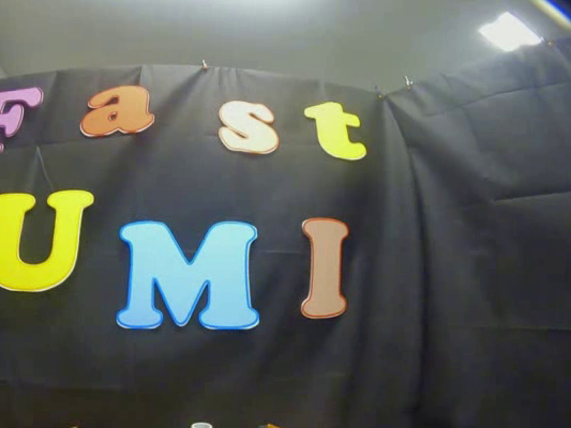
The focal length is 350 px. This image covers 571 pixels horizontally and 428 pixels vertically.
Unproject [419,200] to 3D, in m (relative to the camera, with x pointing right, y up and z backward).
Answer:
(0.518, 0.084, -1.293)

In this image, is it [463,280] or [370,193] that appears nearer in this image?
[463,280]

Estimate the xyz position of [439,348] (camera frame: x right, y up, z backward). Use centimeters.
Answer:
(56.5, -46.8, -105.5)

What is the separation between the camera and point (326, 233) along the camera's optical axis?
1145mm

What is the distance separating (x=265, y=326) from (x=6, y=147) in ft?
3.619

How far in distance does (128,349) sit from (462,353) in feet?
3.490

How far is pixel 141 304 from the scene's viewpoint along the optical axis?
0.882m

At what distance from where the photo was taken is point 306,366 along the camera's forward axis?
0.975 metres

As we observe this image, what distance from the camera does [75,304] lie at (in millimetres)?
818

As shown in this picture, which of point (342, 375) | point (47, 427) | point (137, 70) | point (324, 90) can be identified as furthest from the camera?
point (324, 90)

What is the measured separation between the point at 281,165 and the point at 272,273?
0.415 metres

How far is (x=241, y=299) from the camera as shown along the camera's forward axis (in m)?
0.981

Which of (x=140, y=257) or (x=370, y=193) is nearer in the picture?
(x=140, y=257)

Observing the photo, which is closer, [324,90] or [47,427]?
[47,427]

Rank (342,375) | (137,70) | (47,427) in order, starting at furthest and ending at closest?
(137,70) > (342,375) > (47,427)

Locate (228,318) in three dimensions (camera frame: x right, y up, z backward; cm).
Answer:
(-15.6, -33.9, -94.9)

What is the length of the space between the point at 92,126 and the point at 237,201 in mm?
568

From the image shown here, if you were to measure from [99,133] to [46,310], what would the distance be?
2.241 feet

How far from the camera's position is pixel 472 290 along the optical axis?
1.039 meters

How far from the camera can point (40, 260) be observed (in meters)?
0.831

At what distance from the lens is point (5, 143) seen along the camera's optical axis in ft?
3.011

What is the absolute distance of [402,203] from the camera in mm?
1252

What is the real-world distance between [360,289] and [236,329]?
44.5 cm
